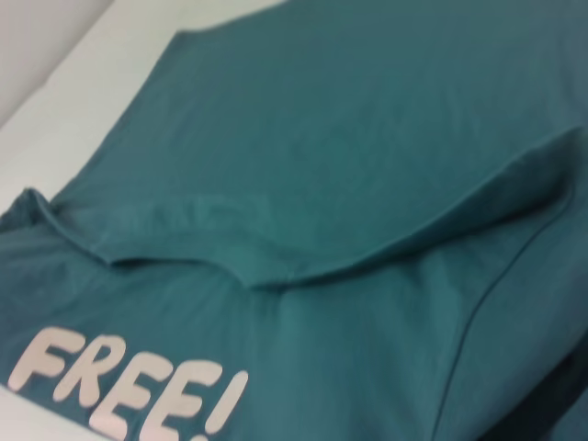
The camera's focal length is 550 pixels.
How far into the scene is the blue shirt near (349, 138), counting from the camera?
About 0.388 m.
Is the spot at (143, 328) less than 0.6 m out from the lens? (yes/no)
Yes.
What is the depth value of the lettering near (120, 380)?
About 0.348 m.
